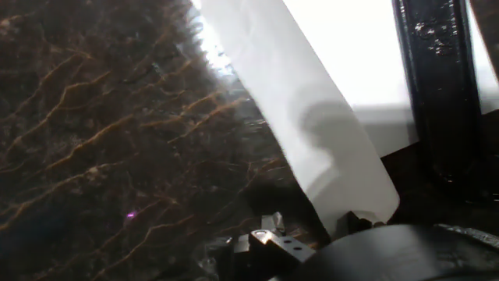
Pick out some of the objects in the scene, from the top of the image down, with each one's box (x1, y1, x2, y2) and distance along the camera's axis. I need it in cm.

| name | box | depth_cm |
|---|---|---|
| black metal bar | [394, 0, 492, 201] | 27.6 |
| white paper sheet | [283, 0, 499, 157] | 28.3 |

